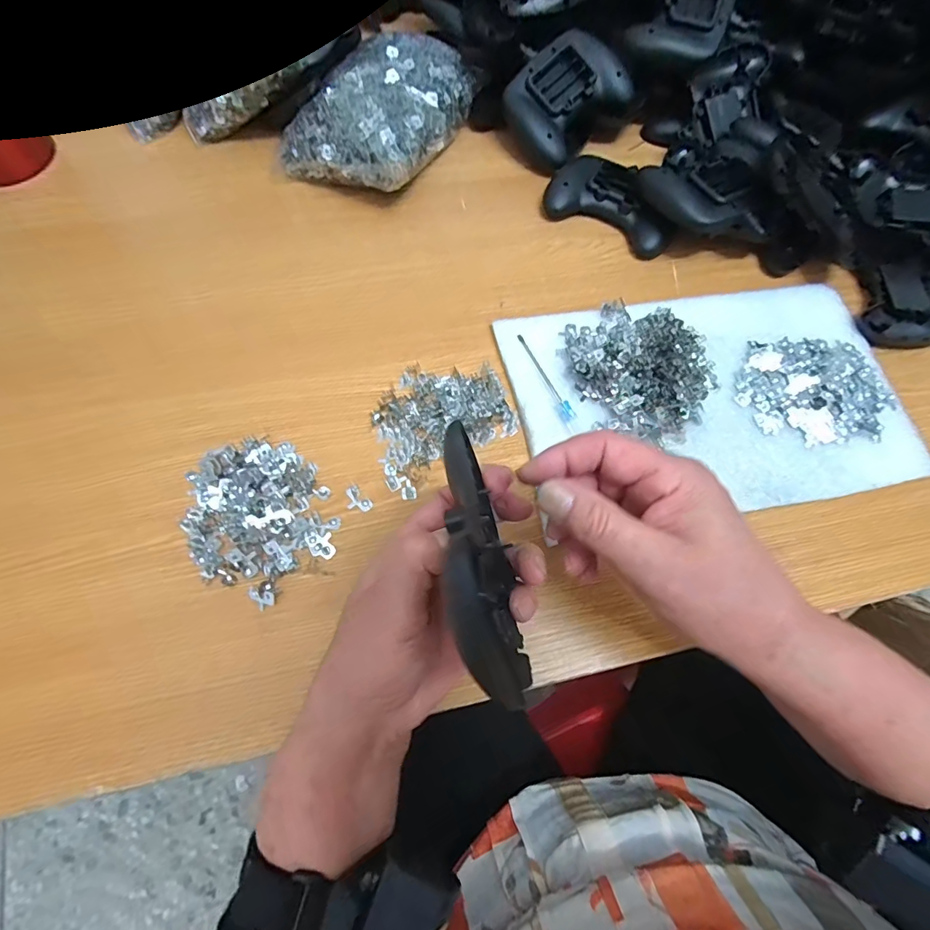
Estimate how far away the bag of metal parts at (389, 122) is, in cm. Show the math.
Edges: (300, 180), (440, 41)
True span ≈ 18.6 cm
Apparent span = √((440 − 300)² + (180 − 41)²) = 197 px
Focal length ≈ 460 px
Depth = focal length × true span ÷ apparent span = 460 × 18.6 ÷ 197 = 43.4 cm
